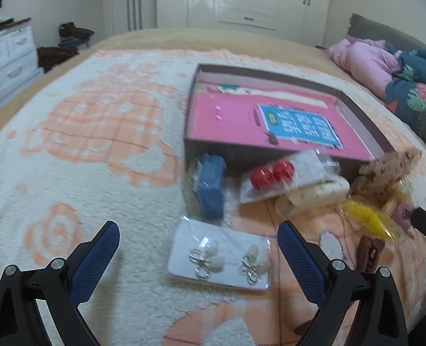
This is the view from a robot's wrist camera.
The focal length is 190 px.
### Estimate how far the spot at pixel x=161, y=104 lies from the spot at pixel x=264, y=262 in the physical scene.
23.6 cm

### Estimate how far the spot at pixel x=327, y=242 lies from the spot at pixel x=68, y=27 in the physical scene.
258.9 cm

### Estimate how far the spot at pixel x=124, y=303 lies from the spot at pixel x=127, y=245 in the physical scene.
4.2 cm

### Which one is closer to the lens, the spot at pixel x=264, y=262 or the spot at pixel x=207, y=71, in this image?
the spot at pixel x=264, y=262

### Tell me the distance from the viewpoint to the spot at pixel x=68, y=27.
122.1 cm

